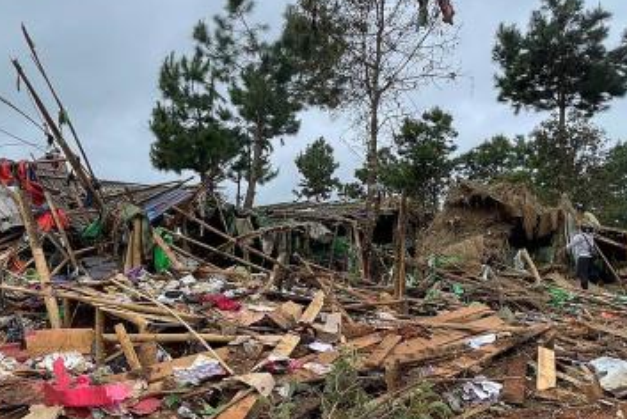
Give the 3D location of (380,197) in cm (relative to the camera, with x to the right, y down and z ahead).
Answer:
(208, -34, 1767)

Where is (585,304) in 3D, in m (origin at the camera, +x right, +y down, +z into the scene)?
(5.01, 1.79, 10.62)

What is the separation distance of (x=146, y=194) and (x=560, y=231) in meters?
11.4

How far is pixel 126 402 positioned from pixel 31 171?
746cm

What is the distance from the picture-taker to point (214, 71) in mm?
23017

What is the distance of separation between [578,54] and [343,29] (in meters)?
12.2

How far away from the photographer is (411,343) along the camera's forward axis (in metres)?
6.02

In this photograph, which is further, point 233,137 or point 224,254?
point 233,137

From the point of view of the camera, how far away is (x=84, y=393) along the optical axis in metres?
3.99

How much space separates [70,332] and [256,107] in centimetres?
1878

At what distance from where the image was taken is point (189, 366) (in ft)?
16.4

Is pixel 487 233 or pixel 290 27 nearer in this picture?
pixel 487 233

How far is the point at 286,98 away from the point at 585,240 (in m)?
14.3

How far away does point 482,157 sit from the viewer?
27345mm

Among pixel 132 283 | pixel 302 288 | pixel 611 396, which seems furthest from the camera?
pixel 302 288

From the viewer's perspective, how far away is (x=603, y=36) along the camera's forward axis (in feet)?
76.1

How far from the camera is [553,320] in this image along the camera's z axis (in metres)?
8.86

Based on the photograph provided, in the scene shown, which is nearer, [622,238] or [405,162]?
[622,238]

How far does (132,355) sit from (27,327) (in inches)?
70.5

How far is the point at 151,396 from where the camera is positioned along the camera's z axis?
434cm

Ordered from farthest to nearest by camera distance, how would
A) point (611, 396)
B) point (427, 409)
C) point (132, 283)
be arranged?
point (132, 283)
point (611, 396)
point (427, 409)

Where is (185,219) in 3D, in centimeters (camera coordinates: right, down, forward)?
(-281, 22, 1173)

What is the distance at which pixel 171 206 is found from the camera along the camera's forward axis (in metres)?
10.9
